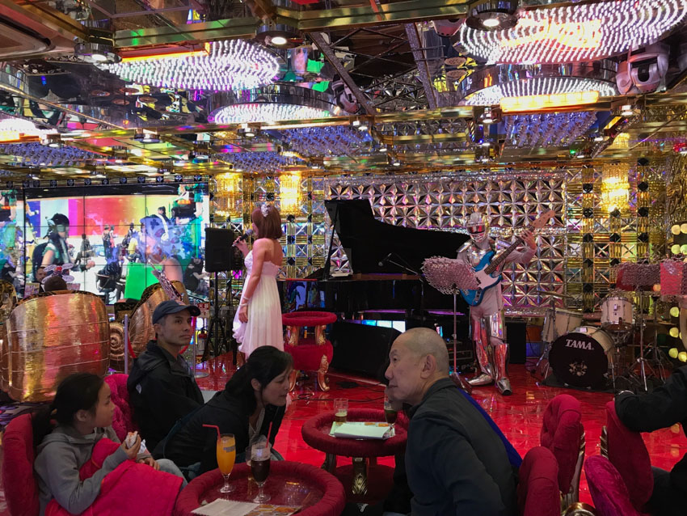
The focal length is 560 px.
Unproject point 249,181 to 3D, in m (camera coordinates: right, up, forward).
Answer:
(-2.02, 1.64, 12.12)

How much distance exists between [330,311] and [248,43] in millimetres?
3883

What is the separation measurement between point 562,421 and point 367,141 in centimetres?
731

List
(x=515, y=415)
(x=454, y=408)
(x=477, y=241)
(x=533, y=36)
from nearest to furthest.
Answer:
(x=454, y=408), (x=533, y=36), (x=515, y=415), (x=477, y=241)

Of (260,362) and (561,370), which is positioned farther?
(561,370)

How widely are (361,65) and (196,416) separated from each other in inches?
157

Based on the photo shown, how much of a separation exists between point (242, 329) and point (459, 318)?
12.6 feet

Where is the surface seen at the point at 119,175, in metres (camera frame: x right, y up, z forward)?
(-4.97, 1.82, 12.52)

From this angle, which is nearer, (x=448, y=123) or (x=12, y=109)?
(x=12, y=109)

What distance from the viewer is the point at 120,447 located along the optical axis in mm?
2270

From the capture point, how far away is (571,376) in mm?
7480

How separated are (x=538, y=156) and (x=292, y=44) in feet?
22.4

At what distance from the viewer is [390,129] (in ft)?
28.3

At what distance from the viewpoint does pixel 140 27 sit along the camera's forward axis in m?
4.59

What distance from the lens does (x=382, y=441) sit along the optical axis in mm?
3102

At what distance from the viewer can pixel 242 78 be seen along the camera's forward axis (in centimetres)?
577

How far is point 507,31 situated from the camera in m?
4.52

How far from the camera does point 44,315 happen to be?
4.67 metres

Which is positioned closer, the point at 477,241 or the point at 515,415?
the point at 515,415

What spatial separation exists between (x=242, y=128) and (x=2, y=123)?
3.46 metres

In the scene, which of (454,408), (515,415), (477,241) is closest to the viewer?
(454,408)

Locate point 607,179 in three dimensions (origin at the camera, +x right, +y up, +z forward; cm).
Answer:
(488, 144, 1044)

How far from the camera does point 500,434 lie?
6.71ft
